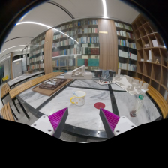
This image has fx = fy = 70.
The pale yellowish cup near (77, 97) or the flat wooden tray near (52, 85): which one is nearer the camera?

The pale yellowish cup

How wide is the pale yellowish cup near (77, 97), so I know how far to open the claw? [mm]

96 mm

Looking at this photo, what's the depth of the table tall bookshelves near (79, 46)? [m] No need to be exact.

2.39 m

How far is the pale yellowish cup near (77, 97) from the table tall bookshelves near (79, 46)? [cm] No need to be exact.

251 cm

